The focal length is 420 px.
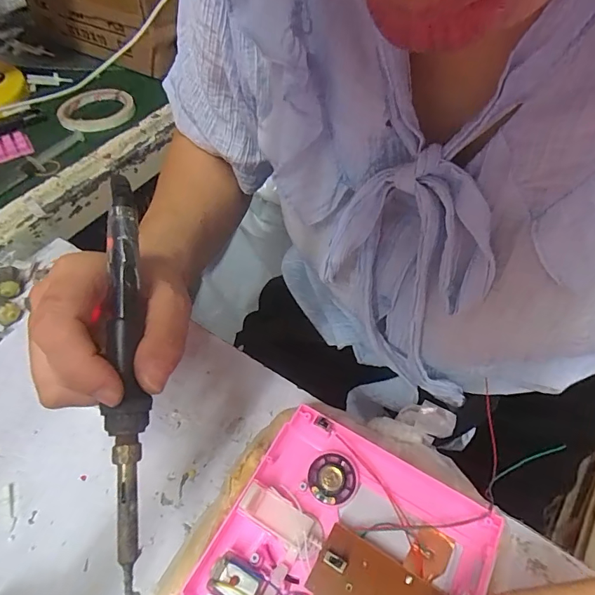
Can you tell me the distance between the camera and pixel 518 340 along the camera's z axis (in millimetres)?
253

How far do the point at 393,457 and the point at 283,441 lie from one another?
0.223 ft

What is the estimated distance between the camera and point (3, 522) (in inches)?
10.92

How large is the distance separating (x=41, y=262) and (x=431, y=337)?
0.370 m

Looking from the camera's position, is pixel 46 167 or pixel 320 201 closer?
pixel 320 201

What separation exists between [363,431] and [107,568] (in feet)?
0.594

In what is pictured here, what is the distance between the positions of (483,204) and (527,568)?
22.2 centimetres

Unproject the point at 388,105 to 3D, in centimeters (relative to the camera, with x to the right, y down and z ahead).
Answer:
(4.4, -9.4, 20.5)

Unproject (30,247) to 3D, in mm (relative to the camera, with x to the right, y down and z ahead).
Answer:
(-270, -51, 424)

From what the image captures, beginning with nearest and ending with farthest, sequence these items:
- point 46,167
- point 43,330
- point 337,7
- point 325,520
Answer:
point 43,330 < point 337,7 < point 325,520 < point 46,167

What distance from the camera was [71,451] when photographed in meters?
0.304

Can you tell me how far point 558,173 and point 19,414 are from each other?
383mm

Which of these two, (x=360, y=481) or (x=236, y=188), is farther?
(x=236, y=188)

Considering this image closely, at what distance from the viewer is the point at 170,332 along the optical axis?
0.209 metres

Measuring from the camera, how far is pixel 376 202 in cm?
22.9

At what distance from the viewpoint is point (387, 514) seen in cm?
24.3

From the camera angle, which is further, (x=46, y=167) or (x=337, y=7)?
(x=46, y=167)

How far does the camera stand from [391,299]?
28.2 cm

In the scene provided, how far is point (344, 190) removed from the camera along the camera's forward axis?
0.255 meters

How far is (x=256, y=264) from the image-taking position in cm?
90.2

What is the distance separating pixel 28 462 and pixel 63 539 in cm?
6.5

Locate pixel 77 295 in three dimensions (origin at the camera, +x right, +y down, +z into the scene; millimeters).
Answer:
(-99, -1, 188)

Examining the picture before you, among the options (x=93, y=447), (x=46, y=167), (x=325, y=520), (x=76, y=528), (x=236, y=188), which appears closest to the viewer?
(x=325, y=520)
